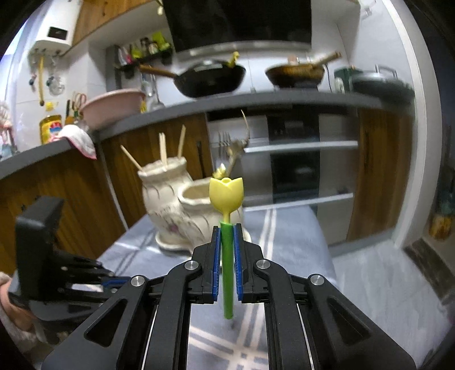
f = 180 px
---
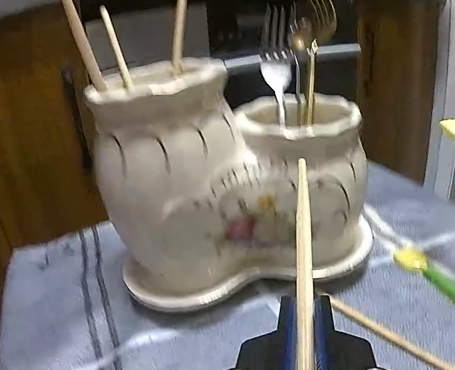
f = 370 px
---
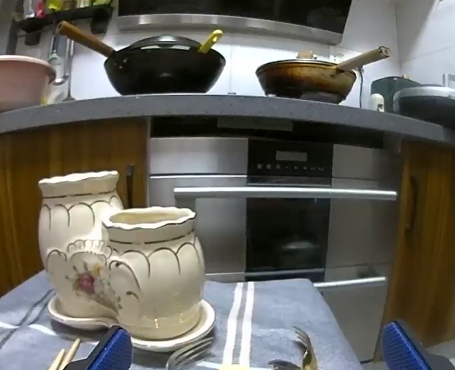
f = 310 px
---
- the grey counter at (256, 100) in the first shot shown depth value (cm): 49.7
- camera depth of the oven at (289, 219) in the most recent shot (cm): 66.5
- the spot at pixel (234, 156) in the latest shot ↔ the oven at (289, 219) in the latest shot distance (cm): 18.0
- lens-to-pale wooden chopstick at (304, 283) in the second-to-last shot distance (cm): 12.9
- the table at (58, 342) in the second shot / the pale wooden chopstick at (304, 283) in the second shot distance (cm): 19.8
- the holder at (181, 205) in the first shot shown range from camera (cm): 22.2
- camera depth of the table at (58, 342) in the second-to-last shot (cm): 22.8
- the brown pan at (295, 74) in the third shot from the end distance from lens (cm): 63.8
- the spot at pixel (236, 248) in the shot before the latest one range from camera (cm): 22.6
